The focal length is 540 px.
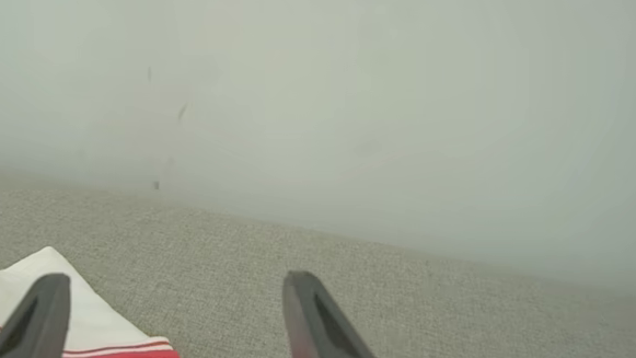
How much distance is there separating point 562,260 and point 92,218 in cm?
42.0

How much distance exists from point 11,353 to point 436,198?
474 mm

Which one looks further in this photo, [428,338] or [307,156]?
[307,156]

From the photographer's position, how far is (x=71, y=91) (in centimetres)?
51.3

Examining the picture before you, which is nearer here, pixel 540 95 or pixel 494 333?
pixel 494 333

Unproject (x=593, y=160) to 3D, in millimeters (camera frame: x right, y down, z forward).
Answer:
(216, -13, 491)

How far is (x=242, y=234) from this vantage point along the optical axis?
36.2cm

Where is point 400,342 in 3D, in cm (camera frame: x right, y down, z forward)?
(4.3, 8.7, 29.5)

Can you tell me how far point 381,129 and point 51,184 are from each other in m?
0.28

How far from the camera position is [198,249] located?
13.23 inches

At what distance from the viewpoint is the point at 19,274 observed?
0.892 feet

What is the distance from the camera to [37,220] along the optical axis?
0.33 meters

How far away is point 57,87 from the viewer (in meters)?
0.51

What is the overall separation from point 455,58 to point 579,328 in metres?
0.22

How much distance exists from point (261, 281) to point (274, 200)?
9.20 inches

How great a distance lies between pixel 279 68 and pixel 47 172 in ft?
0.97

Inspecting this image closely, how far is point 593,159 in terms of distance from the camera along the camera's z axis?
48.9cm

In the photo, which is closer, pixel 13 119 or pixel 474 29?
pixel 474 29

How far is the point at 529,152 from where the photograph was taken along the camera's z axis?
49.4 centimetres

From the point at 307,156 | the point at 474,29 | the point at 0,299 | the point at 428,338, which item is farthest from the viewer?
the point at 307,156

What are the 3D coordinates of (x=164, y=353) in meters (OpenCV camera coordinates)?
(-0.066, 0.076, 0.223)

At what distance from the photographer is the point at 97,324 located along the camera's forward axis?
9.50 inches

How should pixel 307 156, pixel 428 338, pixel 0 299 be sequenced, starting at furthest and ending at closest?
pixel 307 156 > pixel 428 338 > pixel 0 299
